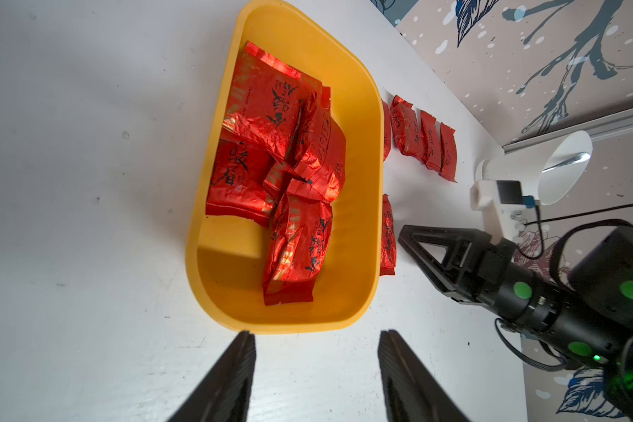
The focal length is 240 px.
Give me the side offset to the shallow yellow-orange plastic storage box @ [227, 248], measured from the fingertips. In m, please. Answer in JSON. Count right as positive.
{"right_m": -0.08}

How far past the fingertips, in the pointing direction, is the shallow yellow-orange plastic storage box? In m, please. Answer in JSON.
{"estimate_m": 0.11}

